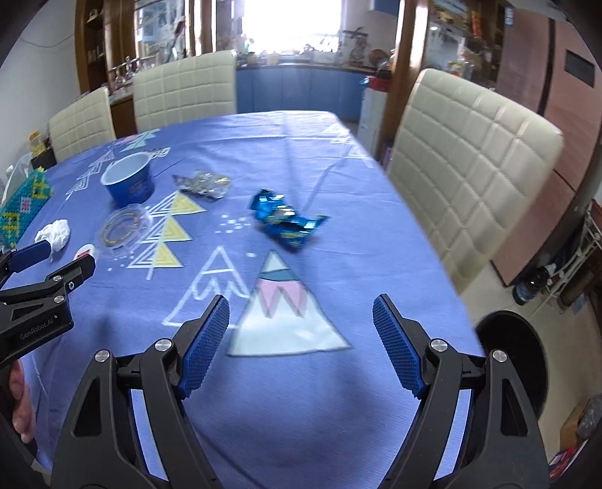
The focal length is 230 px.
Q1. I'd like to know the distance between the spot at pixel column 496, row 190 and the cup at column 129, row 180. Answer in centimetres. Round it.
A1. 53 cm.

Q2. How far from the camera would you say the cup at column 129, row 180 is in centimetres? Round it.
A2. 24 cm.

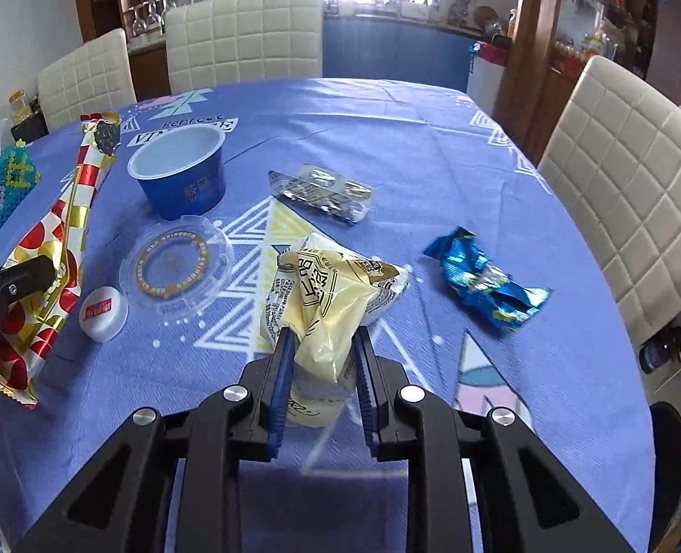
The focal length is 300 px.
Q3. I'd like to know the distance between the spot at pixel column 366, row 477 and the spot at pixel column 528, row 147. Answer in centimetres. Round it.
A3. 191 cm.

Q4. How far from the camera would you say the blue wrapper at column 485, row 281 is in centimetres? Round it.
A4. 16 cm.

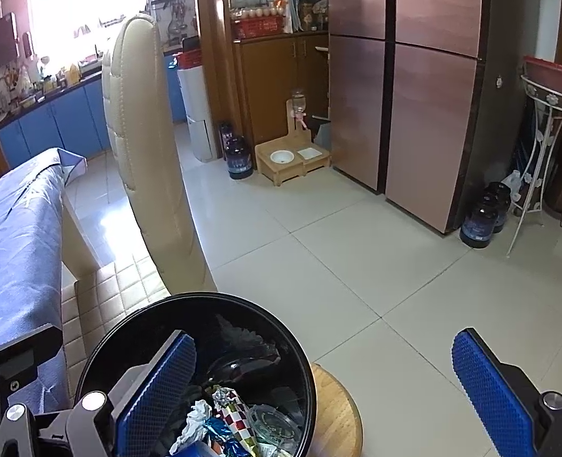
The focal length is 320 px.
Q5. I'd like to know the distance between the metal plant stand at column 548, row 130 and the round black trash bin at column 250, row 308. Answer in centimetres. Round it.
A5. 132 cm.

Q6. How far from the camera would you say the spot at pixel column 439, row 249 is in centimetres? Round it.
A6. 125 cm.

